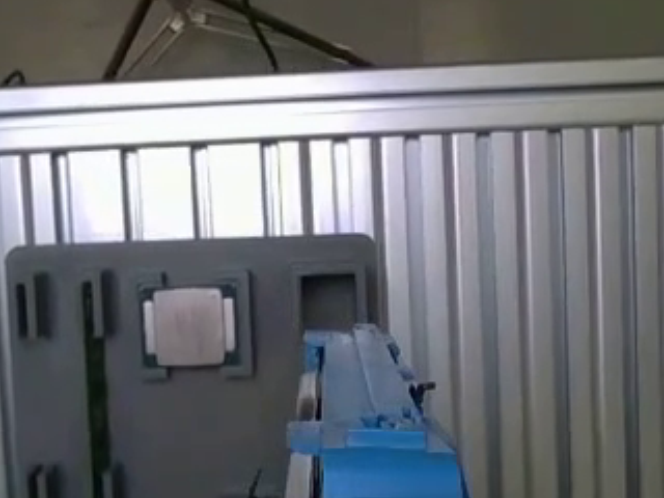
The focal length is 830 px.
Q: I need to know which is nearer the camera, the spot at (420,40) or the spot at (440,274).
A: Of the spot at (420,40) and the spot at (440,274), the camera is closer to the spot at (440,274).
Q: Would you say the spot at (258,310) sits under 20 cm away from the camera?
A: No
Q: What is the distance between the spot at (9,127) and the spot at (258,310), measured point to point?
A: The actual distance between the spot at (9,127) and the spot at (258,310) is close to 17.2 cm.
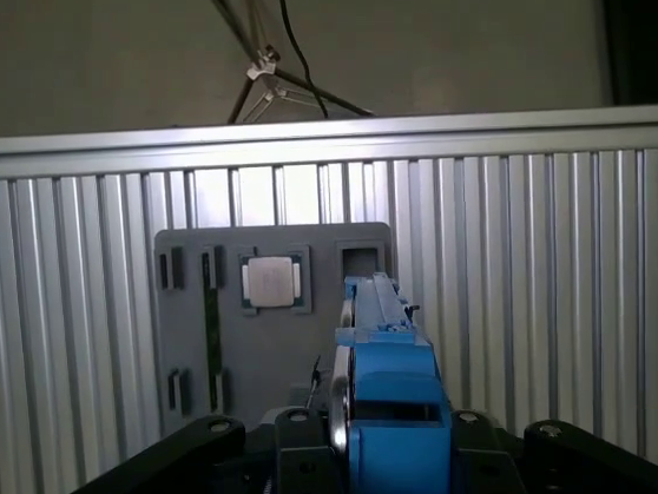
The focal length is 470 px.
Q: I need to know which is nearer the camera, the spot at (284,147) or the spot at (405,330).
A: Of the spot at (284,147) and the spot at (405,330), the camera is closer to the spot at (405,330).
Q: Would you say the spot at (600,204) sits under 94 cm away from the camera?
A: Yes
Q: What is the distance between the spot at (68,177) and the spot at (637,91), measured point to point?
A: The actual distance between the spot at (68,177) and the spot at (637,91) is close to 122.4 cm.
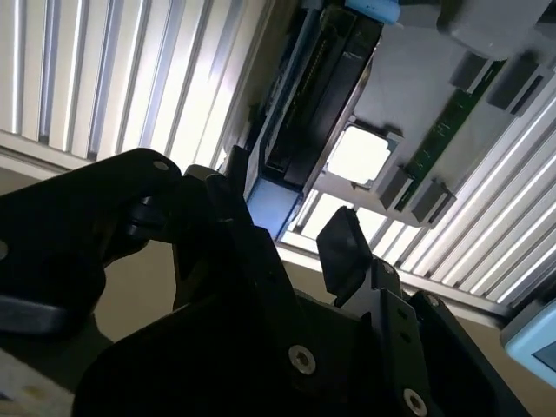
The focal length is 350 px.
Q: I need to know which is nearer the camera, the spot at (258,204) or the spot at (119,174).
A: Of the spot at (258,204) and the spot at (119,174), the camera is closer to the spot at (119,174).
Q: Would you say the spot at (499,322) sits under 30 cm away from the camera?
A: No
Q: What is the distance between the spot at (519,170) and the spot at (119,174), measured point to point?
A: The actual distance between the spot at (519,170) and the spot at (119,174) is close to 33.8 cm.
